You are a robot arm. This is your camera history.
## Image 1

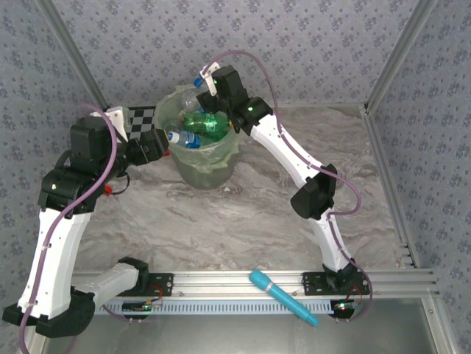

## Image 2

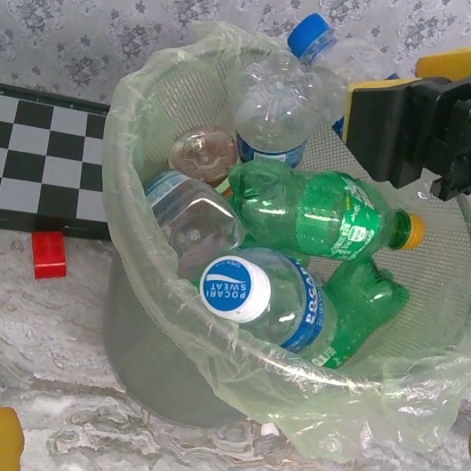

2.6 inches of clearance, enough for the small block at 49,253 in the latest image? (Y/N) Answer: Y
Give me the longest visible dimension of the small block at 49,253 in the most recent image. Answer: The estimated length of the small block at 49,253 in the most recent image is 2.0 inches.
